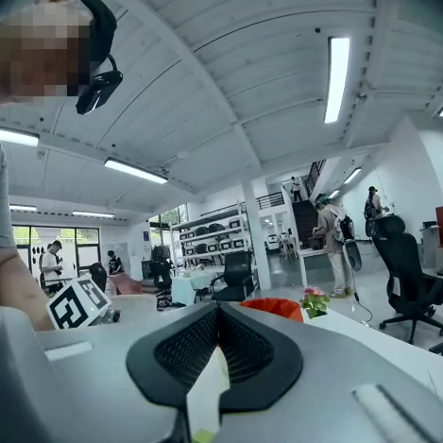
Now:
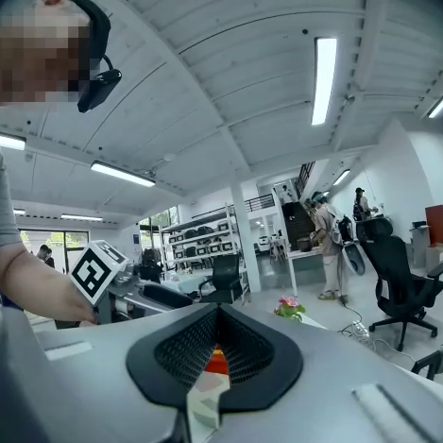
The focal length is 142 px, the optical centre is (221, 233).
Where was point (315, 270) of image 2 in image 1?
[325, 269]
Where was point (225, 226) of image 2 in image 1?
[236, 223]
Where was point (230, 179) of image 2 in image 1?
[242, 177]
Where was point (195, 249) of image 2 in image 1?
[205, 246]
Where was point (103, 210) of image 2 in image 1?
[114, 207]
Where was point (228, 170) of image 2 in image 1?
[239, 167]
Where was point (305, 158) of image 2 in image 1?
[316, 155]
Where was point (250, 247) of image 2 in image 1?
[261, 244]
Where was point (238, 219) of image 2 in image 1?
[249, 216]
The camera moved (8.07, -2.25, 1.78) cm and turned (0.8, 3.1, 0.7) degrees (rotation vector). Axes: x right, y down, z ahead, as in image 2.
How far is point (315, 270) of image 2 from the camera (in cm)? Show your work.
In image 1: (325, 269)
Lens distortion: too large to triangulate
Depth by eye ≈ 268.2 cm
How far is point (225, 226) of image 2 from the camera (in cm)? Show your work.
In image 1: (236, 223)
Lens distortion: small
Without the rotation = (236, 223) rotated by (-0.8, -3.1, -0.7) degrees = (228, 225)
Shift in x = 228 - 225 = 3 px, too small to triangulate
Depth by eye ≈ 305.3 cm
